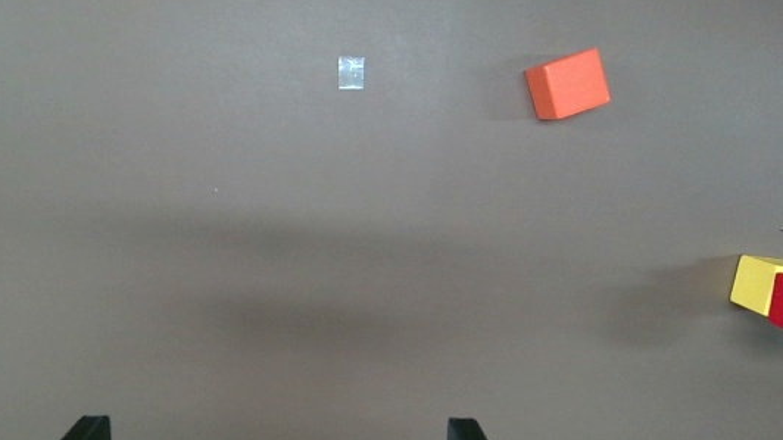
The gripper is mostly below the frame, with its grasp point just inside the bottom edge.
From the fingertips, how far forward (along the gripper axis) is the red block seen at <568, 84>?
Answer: ~34.9 centimetres
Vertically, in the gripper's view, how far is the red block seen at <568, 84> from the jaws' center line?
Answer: Up 14.7 centimetres
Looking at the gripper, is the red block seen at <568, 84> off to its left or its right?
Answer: Right
